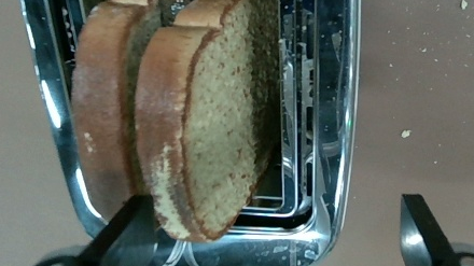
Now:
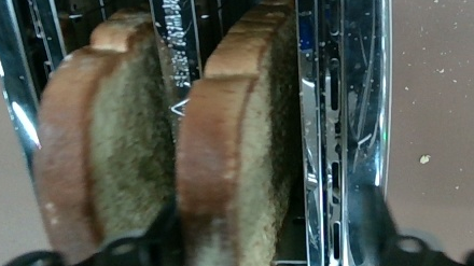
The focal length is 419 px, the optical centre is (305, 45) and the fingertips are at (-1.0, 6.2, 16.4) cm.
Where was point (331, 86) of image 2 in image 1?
[307, 37]
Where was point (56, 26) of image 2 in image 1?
out of view
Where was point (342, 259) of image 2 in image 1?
[312, 194]
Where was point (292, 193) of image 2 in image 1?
[272, 153]
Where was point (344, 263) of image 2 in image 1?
[313, 197]
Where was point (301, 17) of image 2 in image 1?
out of view
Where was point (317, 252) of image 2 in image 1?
[291, 187]
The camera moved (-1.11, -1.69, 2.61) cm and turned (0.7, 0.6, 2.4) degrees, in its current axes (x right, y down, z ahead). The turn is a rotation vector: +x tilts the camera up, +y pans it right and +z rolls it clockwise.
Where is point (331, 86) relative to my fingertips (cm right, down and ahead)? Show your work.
In image 1: (307, 37)
Lens distortion: small
With the camera's turn undone = (307, 37) rotated by (-0.7, -0.6, -2.4) degrees = (302, 42)
Shift in y = 42 − 86 = -44 px
Pixels from centre = 42 − 45 = -3 px
Depth = (focal length × move down − pixels from centre × move ahead) ÷ shift = (419 × (-1.69) − (-3) × 2.61) ÷ (-44) = (-708.11 − (-7.83)) ÷ (-44) = -700.28 ÷ (-44) = 15.9 cm
Right of the camera = (x − centre x) × depth ÷ focal length = (331 − 305) × 15.9 ÷ 419 = 1.0 cm
Down from the camera = (y − centre y) × depth ÷ focal length = (86 − 45) × 15.9 ÷ 419 = 1.6 cm
Offset = (right, down, depth) − fingertips = (1.0, 1.6, 15.9) − (-1.0, 6.2, 16.4) = (2.0, -4.6, -0.5) cm
Between the fingers? no
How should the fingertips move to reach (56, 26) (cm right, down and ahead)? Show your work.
In image 1: out of view, so can't triangulate
Estimated depth ≈ 15.3 cm
Right of the camera = (x − centre x) × depth ÷ focal length = (56 − 305) × 15.3 ÷ 419 = -9.1 cm
Down from the camera = (y − centre y) × depth ÷ focal length = (26 − 45) × 15.3 ÷ 419 = -0.7 cm
Offset = (right, down, depth) − fingertips = (-9.1, -0.7, 15.3) − (-1.0, 6.2, 16.4) = (-8.1, -6.9, -1.1) cm
Between the fingers? no
